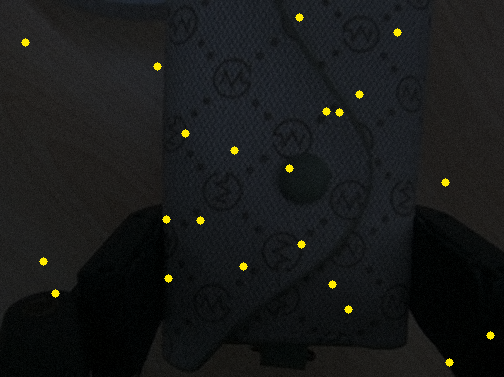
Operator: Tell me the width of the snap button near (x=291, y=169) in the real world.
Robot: 1.1 centimetres
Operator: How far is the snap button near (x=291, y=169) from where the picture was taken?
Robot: 7.8 centimetres
